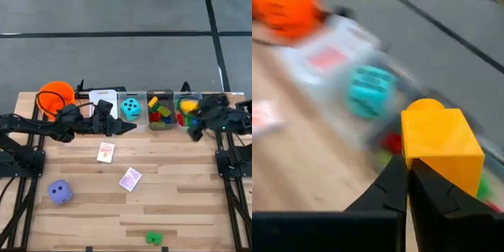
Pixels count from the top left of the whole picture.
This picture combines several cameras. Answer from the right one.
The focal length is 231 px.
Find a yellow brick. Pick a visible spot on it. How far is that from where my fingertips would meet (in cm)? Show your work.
Where the fingertips would meet: at (407, 165), depth: about 10.9 cm
Yellow brick: at (442, 142), depth: about 10.6 cm
Forward = object depth - fingertip depth = 10.6 - 10.9 = -0.3 cm
Right of the fingertips: about 1.6 cm
Down from the fingertips: about -1.1 cm
Straight-line distance = sqrt(forward^2 + right^2 + down^2) = sqrt((-0.3)^2 + 1.6^2 + (-1.1)^2) = 2.0 cm
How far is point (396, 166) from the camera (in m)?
0.090
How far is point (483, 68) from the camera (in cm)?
191.6
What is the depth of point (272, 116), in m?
0.475
